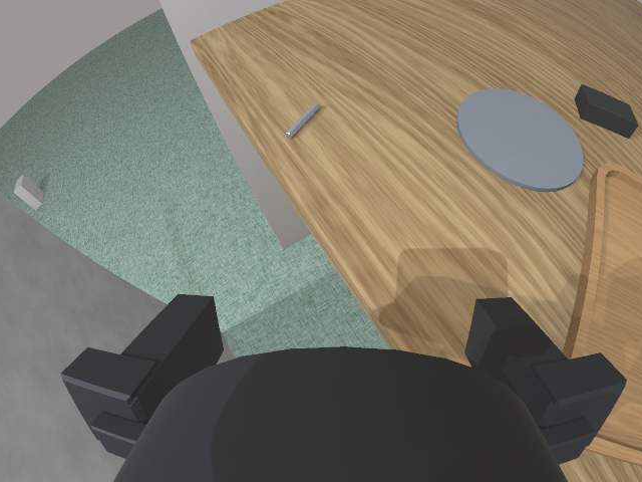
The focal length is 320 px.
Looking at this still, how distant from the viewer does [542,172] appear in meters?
0.17

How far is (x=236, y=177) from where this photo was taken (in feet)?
4.51

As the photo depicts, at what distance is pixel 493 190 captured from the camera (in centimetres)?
17.0

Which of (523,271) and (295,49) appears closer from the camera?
(523,271)

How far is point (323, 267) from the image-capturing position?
1.12m

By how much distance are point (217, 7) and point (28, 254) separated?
490 millimetres

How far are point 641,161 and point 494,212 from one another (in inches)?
6.80

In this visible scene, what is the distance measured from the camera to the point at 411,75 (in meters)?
0.23

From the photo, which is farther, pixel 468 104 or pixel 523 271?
pixel 468 104

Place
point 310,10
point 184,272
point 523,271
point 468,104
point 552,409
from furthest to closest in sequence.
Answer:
point 184,272
point 310,10
point 468,104
point 523,271
point 552,409

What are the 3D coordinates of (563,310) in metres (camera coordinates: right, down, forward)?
(0.127, 0.037, 0.132)

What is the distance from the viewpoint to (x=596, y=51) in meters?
0.24

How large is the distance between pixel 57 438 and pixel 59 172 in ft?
7.42

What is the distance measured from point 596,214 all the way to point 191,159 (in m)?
1.62

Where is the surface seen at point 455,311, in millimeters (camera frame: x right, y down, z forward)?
(65, 34, 143)

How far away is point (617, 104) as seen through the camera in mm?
170

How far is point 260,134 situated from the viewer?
8.52 inches
